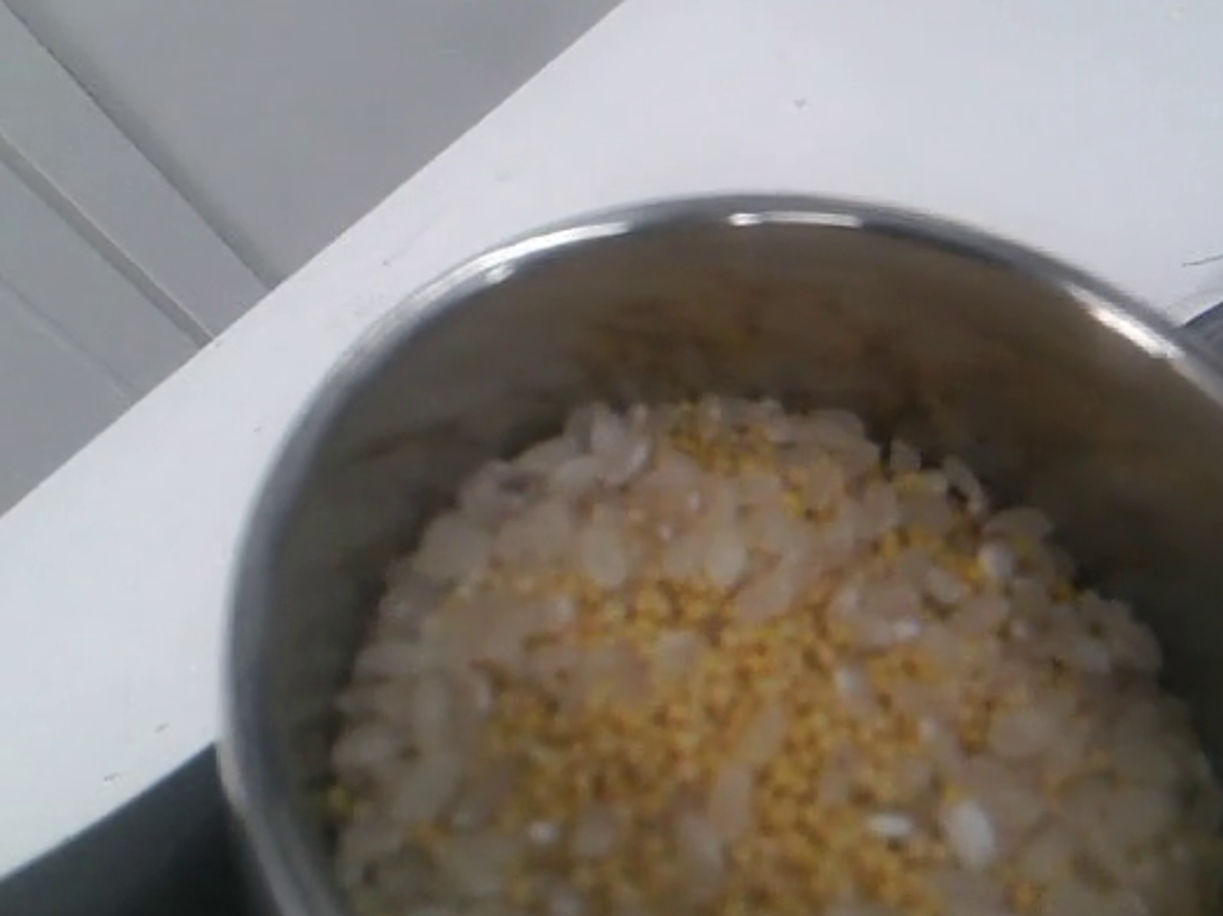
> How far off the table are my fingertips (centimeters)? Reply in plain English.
The tips are 13.8cm up.
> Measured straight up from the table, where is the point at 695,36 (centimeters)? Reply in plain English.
It's 0.0cm up.
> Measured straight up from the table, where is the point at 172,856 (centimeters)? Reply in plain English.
It's 19.1cm up.
